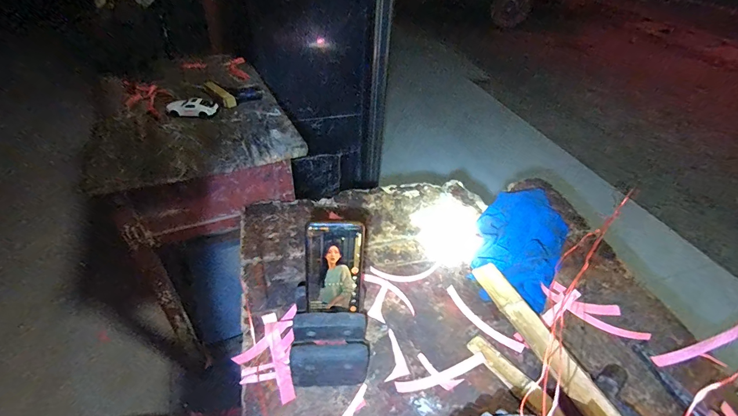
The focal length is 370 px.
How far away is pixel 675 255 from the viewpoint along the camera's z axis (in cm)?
154.4

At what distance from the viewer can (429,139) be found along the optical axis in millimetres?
2336

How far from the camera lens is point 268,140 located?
73.1 centimetres

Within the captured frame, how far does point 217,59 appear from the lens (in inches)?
43.23

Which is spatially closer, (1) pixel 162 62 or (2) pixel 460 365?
(2) pixel 460 365

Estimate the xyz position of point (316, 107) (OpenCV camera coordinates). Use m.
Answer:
(-0.169, -0.321, 1.176)

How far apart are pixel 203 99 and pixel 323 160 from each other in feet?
1.724

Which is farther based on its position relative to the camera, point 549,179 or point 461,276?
point 549,179

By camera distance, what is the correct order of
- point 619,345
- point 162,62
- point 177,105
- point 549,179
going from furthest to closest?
point 549,179 → point 162,62 → point 177,105 → point 619,345

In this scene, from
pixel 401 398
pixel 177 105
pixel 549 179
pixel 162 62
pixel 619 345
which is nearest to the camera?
pixel 401 398

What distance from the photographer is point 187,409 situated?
1.039 m

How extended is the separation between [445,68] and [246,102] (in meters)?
1.828

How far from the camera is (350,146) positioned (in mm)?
1286

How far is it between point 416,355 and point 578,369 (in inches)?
8.94

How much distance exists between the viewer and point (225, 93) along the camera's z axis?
0.846m

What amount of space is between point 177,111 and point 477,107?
191.3cm

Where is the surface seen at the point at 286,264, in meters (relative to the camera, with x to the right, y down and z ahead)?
(-0.149, 0.103, 0.665)

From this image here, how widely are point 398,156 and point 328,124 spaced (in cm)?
116.0

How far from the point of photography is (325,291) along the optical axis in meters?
0.523

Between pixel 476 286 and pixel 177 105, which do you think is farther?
pixel 177 105

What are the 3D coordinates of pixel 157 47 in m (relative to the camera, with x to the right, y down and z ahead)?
(-0.555, -0.420, 0.961)

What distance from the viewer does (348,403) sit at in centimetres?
50.5

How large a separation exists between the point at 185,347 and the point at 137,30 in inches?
33.14
